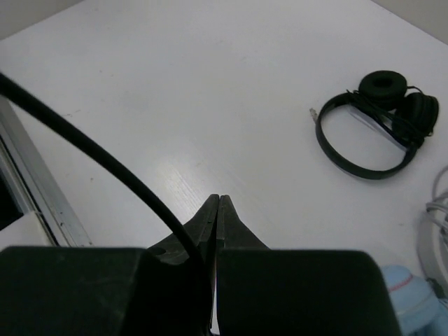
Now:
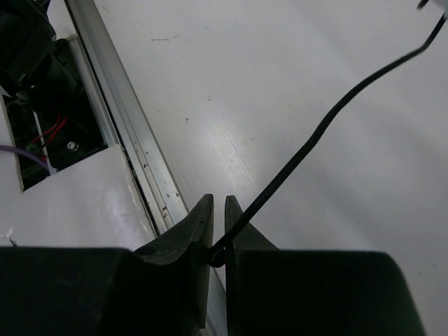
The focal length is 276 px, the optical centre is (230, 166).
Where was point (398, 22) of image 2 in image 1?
[250, 73]
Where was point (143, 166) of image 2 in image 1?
[59, 225]
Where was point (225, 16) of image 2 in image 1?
[118, 87]
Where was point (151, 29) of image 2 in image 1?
[56, 106]
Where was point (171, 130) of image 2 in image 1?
[80, 190]
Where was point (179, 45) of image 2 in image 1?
[81, 117]
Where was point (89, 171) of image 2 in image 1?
[8, 240]
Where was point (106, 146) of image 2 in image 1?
[22, 214]
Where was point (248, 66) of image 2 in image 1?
[139, 126]
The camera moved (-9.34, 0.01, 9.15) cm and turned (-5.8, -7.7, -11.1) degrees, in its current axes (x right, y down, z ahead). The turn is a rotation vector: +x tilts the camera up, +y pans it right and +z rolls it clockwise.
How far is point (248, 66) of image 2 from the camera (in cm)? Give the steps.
Same point in image 1: (139, 126)
Lens distortion: small
With the camera's turn undone = (139, 126) rotated by (5.8, 7.7, 11.1) degrees = (189, 86)
Shift in x = 189 - 248 = -59 px
Pixels from centre = 189 - 230 = -41 px
Depth = (focal length · move right - pixels from centre · move ahead) / shift = (276 · (-9.34) - (-41) · 9.15) / (-59) = (-2577.84 - (-375.15)) / (-59) = -2202.69 / (-59) = 37.3 cm
